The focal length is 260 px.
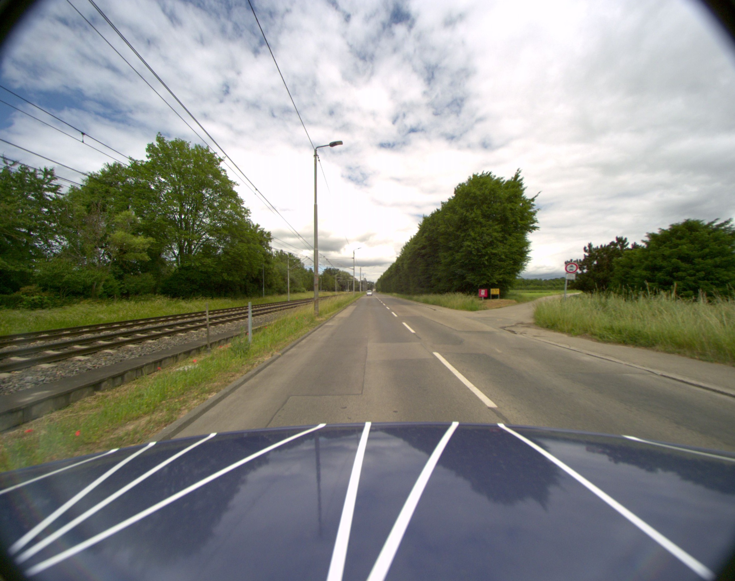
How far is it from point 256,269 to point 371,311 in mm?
28095

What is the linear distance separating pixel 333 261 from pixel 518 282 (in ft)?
100

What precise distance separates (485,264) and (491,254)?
2.56 m

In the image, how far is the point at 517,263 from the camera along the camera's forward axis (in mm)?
23325

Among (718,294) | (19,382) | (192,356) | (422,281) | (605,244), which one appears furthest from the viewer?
(422,281)

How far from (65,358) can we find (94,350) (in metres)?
1.15

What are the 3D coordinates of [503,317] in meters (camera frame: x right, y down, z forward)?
(7.90, 1.43, 15.13)

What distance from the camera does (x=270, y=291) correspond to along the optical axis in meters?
53.0

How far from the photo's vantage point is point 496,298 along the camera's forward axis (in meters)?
22.5

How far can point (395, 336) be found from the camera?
907 cm

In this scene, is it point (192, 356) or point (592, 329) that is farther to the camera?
point (592, 329)

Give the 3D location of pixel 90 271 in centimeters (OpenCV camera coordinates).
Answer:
(-2018, -155, 1869)

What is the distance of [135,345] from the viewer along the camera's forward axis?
7896mm

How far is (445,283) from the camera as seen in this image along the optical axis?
29.6 metres

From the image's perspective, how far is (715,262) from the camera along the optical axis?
11.3 metres

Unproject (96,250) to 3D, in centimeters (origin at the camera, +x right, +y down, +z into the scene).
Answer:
(-2071, -328, 1965)

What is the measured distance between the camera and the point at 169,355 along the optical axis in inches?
292

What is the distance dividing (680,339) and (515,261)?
18.8 metres

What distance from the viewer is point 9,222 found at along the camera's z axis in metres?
16.3

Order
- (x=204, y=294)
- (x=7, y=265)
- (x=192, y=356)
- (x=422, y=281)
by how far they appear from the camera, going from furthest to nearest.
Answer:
(x=422, y=281), (x=204, y=294), (x=7, y=265), (x=192, y=356)

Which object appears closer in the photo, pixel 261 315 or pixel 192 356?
pixel 192 356

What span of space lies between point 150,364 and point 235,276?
3173 cm

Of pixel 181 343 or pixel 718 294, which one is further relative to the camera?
pixel 718 294
